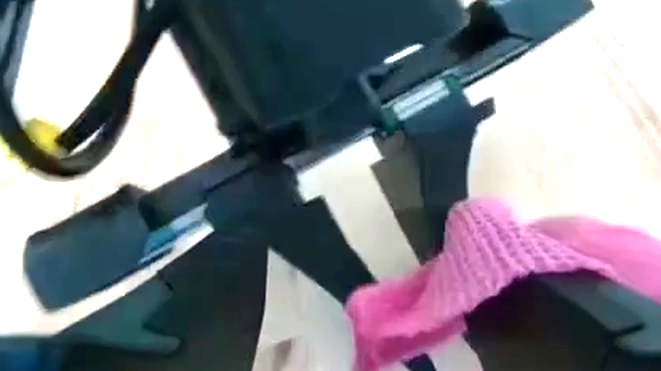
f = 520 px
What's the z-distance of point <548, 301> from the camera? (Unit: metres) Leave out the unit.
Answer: 0.074
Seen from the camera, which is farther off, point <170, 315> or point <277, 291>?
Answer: point <277, 291>
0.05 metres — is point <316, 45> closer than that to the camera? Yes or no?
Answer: no
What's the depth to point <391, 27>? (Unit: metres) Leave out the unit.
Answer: 0.099
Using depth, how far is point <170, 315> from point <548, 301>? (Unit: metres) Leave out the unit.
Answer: 0.051
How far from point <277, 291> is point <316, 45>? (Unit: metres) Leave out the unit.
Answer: 0.131
